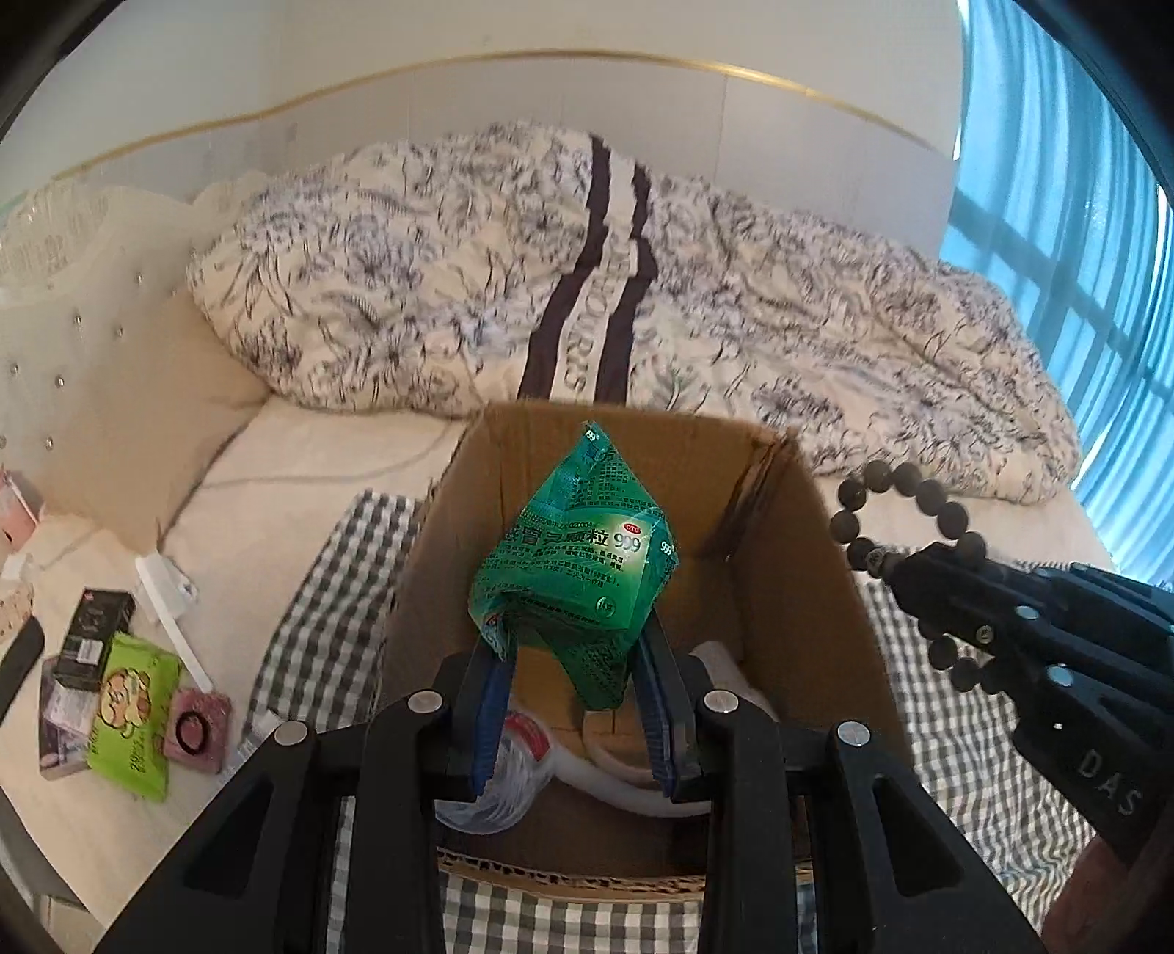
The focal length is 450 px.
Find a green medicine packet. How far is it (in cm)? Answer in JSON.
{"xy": [585, 561], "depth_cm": 10.2}
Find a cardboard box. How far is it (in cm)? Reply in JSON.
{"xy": [760, 581], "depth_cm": 32.1}
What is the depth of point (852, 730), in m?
0.064
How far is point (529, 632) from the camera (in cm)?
10.4
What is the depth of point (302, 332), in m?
0.503
